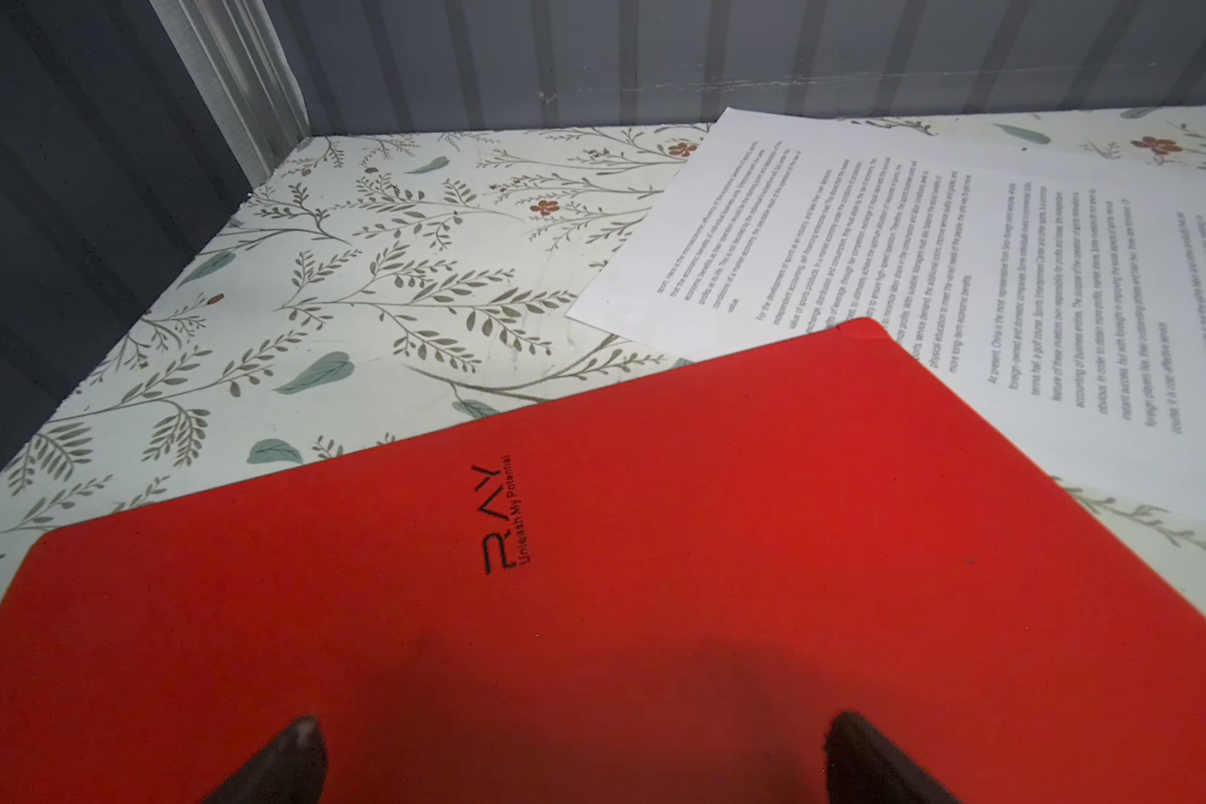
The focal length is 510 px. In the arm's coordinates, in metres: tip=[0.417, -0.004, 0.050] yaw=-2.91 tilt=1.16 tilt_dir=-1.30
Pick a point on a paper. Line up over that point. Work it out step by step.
Paper: pixel (1083, 284)
Going straight down, the gripper lands at: (580, 773)
Error right in the image ≈ 0.208 m
Error up in the image ≈ 0.156 m
Image right, in the arm's axes = (cos(yaw), sin(yaw)) = (cos(-2.91), sin(-2.91)) = (-0.973, -0.230)
Image up, in the arm's axes = (-sin(yaw), cos(yaw)) = (0.230, -0.973)
Move = error right · image right + error up · image up = 0.208 · (-0.973, -0.230) + 0.156 · (0.230, -0.973) = (-0.167, -0.200) m
Goal = tip + move = (0.417, -0.004) + (-0.167, -0.200) = (0.250, -0.204) m
Distance to move = √((-0.167)² + (-0.200)²) = 0.261 m
Lined up already (within 0.02 m)? 0.261 ≥ 0.02, so no
